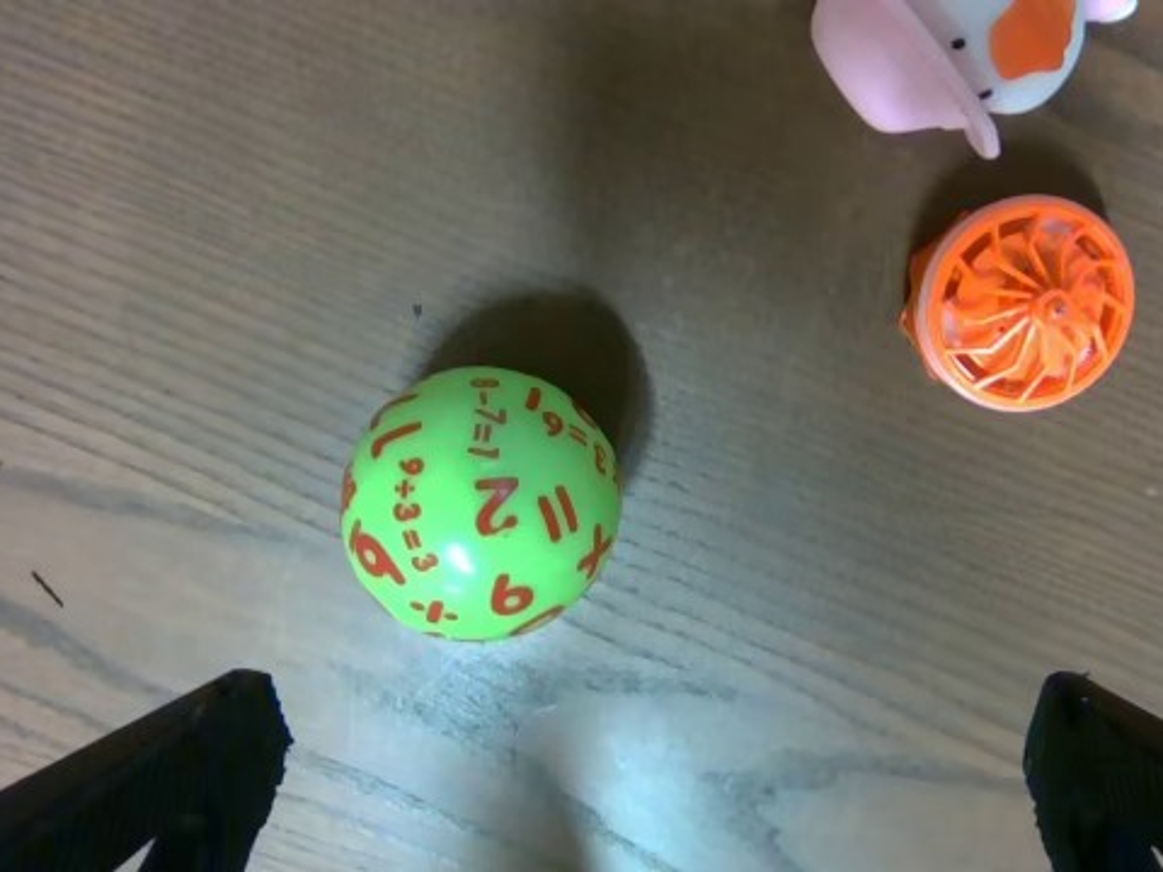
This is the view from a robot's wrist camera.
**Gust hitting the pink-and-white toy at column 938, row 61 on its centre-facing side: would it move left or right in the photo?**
right

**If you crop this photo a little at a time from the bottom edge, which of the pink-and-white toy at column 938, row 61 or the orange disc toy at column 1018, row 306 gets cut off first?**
the orange disc toy

